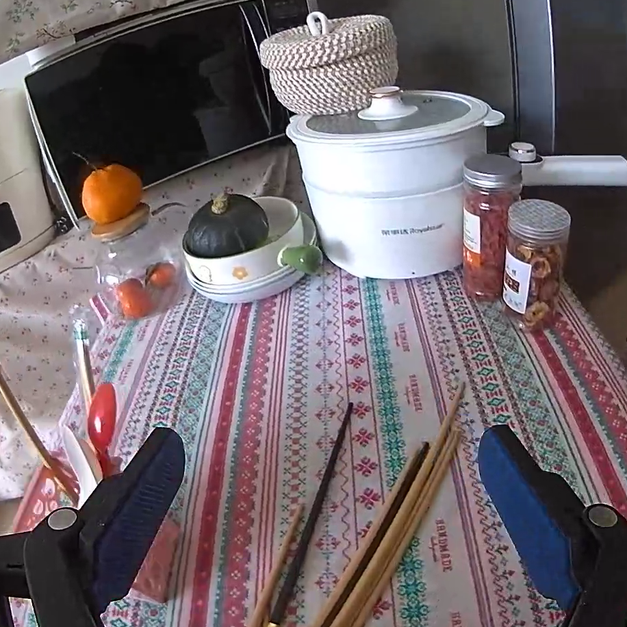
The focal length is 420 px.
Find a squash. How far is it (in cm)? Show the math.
Position in the image: (226, 227)
Edge pixels: (184, 236), (265, 213)
Size in the image = sqrt((265 - 184)^2 + (236 - 213)^2) = 84 px
Actual size: about 10.0 cm
Distance = focal length * actual size / size in the image = 420 * 10.0 / 84 = 50.0 cm
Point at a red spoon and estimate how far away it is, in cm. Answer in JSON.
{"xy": [104, 403], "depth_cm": 20.2}
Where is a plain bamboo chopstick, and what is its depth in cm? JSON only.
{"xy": [256, 616], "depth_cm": 22.4}
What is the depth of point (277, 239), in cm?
45.2
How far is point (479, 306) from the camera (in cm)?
42.7
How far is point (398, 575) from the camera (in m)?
0.239
